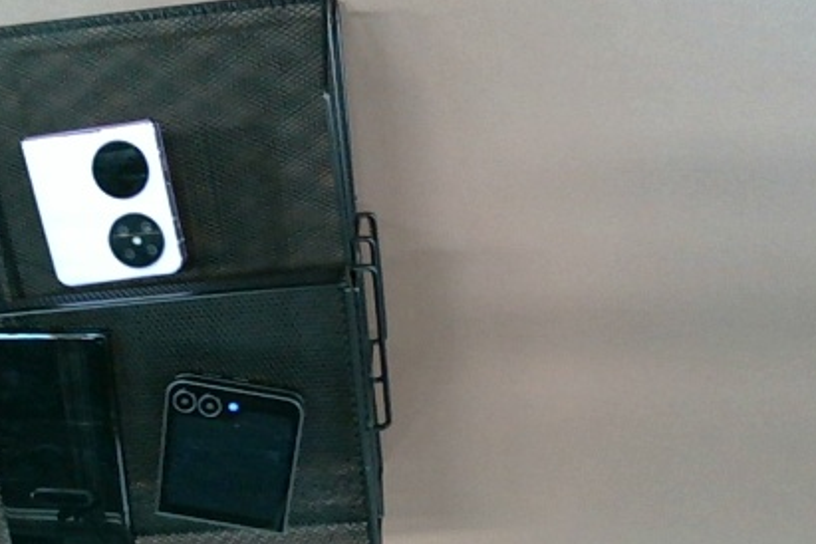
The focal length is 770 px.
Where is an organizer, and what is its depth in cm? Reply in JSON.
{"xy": [356, 288], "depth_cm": 37.1}
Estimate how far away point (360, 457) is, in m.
0.420
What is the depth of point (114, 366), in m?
0.409
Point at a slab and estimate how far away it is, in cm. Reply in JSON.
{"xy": [54, 435], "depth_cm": 41.5}
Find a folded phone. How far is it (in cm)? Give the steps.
Location: (223, 451)
Edge pixels: (164, 445), (293, 463)
Span in the image = sqrt((293 - 164)**2 + (463 - 445)**2) = 130 px
True span ~ 7.1 cm
Distance = focal length * true span / span in the image = 770 * 7.1 / 130 = 42.1 cm
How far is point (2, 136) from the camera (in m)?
0.495
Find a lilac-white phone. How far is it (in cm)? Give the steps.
Location: (102, 205)
Edge pixels: (41, 219), (171, 190)
Span in the image = sqrt((171 - 41)**2 + (219 - 190)**2) = 133 px
True span ~ 7.7 cm
Distance = focal length * true span / span in the image = 770 * 7.7 / 133 = 44.6 cm
